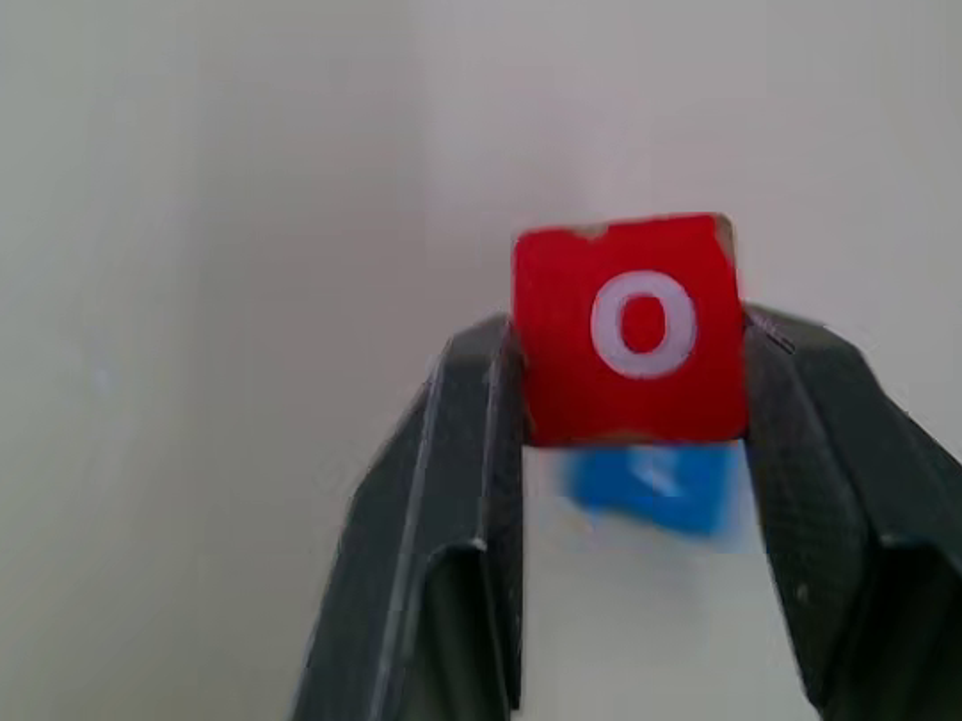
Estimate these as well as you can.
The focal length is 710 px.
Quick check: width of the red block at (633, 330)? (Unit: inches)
The red block at (633, 330): about 1.2 in.

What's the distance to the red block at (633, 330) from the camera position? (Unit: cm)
Somewhere near 9.7 cm.

